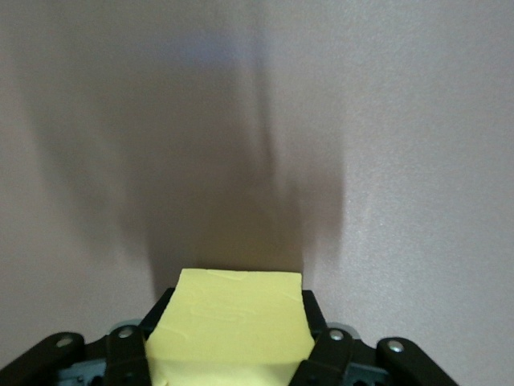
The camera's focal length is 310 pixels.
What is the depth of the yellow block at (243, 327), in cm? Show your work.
Physical size ≈ 5.8 cm
Opposite edges: (157, 327), (307, 327)
Size in pixels = 307 - 157 = 150 px
Distance = focal length · physical size / size in pixels = 310 · 5.8 / 150 = 12.0 cm
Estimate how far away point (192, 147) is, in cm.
14.6
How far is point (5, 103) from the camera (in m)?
0.147
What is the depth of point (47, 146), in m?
0.152
